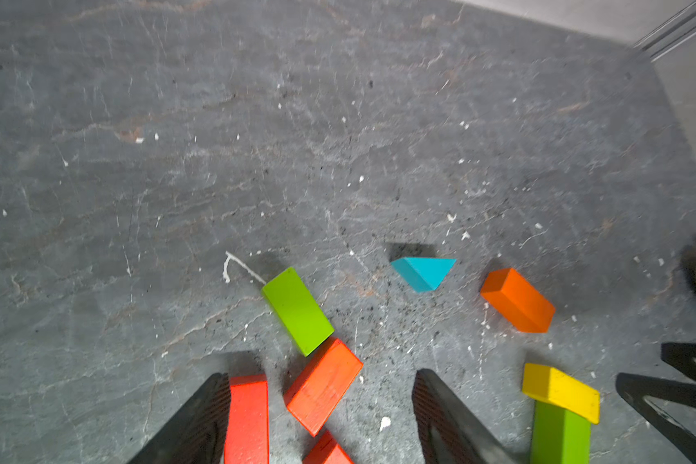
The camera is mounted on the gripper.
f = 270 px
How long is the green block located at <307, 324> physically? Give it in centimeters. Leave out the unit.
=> 5.9
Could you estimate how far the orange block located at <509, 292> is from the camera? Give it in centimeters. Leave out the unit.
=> 27.0
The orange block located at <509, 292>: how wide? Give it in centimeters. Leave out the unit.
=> 3.9
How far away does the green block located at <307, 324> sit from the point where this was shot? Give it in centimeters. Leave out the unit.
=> 21.5
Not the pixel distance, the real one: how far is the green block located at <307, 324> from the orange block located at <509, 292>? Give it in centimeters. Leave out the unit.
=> 20.3
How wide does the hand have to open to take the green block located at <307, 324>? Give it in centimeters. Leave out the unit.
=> 2.9
